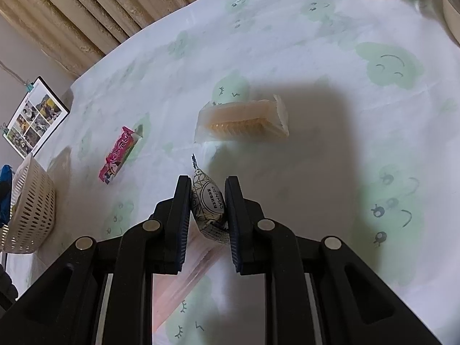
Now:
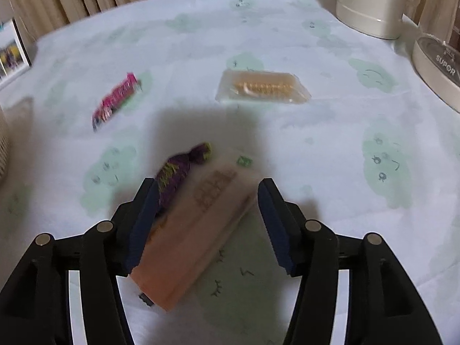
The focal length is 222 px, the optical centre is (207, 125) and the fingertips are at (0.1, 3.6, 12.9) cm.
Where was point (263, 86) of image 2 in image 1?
[237, 124]
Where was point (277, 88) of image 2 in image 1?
[252, 124]
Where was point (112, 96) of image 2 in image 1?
[114, 151]
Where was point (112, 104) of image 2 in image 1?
[114, 159]
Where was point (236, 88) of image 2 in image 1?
[211, 129]
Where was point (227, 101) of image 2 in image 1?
[207, 144]
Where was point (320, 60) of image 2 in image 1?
[317, 60]
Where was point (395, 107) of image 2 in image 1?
[418, 113]
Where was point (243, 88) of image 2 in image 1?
[218, 128]
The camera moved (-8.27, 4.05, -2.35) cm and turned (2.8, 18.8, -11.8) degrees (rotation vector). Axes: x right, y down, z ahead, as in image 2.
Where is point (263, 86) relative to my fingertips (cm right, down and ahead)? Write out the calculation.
In image 1: (237, 124)
Lens distortion: small
Without the rotation = (237, 124) rotated by (-2.8, -18.8, 11.8) degrees = (162, 134)
Shift in x = 162 - 263 = -101 px
Pixels from centre = 162 - 207 = -45 px
Depth = (focal length · move right - pixels from centre · move ahead) / shift = (222 · (-8.27) - (-45) · (-2.35)) / (-101) = (-1835.94 - 105.75) / (-101) = -1941.69 / (-101) = 19.2 cm
Right of the camera ≈ 5.1 cm
Down from the camera ≈ -3.5 cm
Offset = (right, down, depth) - fingertips = (5.1, -3.5, 19.2) - (0.1, 3.6, 12.9) = (5.0, -7.1, 6.3) cm
Between the fingers? no
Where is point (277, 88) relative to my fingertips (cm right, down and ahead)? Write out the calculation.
In image 1: (252, 124)
Lens distortion: small
Without the rotation = (252, 124) rotated by (-2.8, -18.8, 11.8) degrees = (177, 136)
Shift in x = 177 - 277 = -100 px
Pixels from centre = 177 - 207 = -30 px
Depth = (focal length · move right - pixels from centre · move ahead) / shift = (222 · (-8.27) - (-30) · (-2.35)) / (-100) = (-1835.94 - 70.5) / (-100) = -1906.44 / (-100) = 19.1 cm
Right of the camera ≈ 6.3 cm
Down from the camera ≈ -3.4 cm
Offset = (right, down, depth) - fingertips = (6.3, -3.4, 19.1) - (0.1, 3.6, 12.9) = (6.2, -7.0, 6.2) cm
Between the fingers? no
